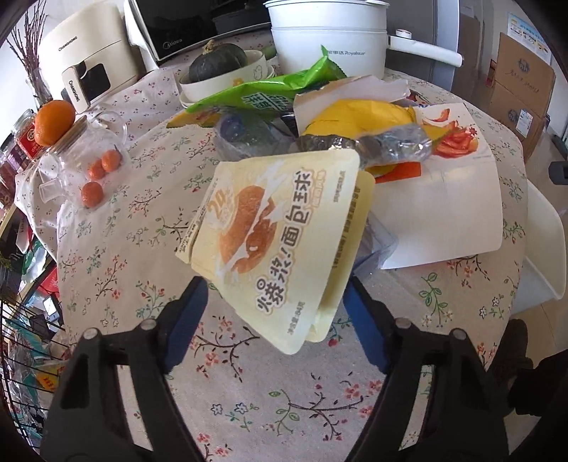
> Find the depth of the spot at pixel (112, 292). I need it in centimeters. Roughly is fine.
17
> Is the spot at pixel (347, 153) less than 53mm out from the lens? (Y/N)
N
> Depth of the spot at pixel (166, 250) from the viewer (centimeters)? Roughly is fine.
19
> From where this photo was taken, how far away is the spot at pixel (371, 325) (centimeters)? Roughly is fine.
7
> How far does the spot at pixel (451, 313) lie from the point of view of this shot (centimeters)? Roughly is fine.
11
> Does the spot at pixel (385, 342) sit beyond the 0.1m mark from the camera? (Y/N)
N
